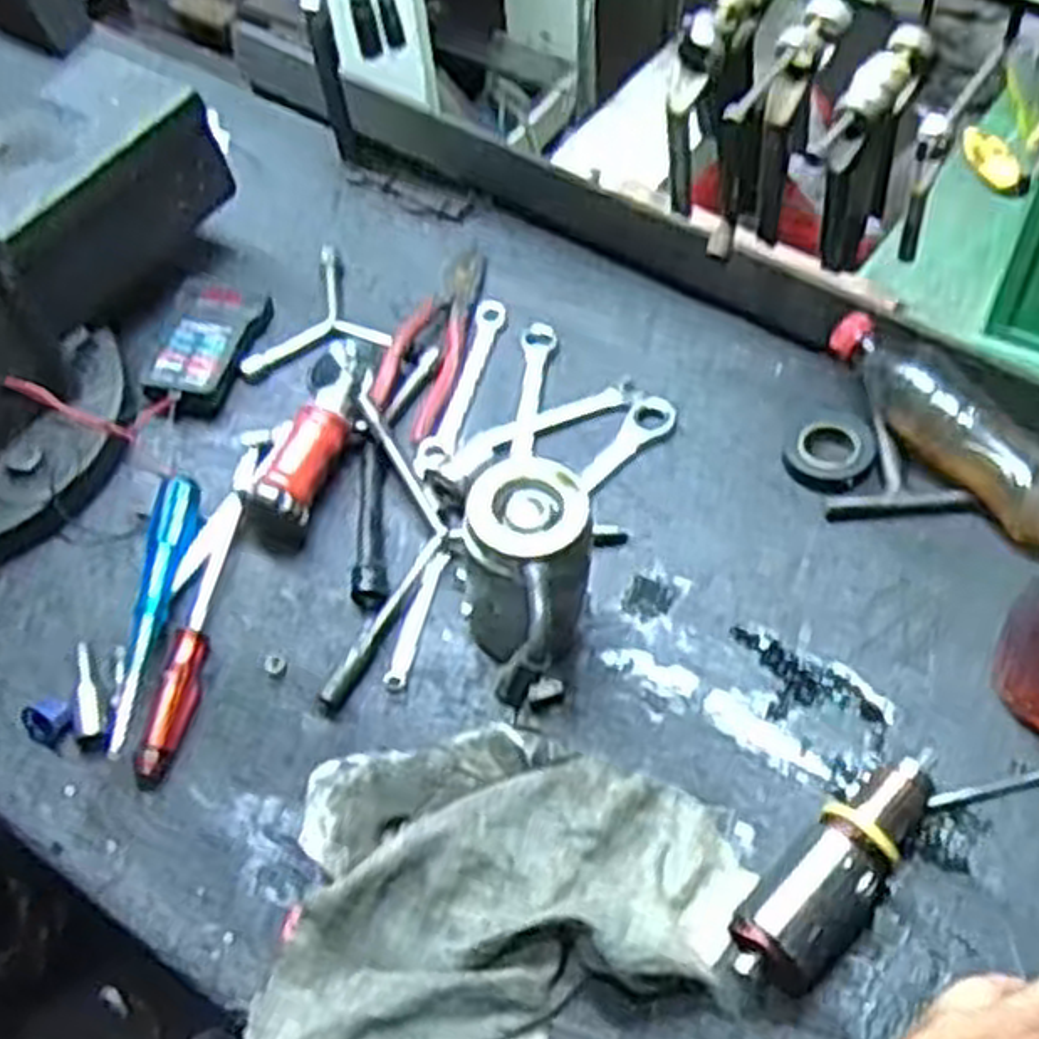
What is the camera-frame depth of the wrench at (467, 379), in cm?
87.6
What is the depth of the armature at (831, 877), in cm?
65.2
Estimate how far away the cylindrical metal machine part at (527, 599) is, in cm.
71.5
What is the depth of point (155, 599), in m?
0.770
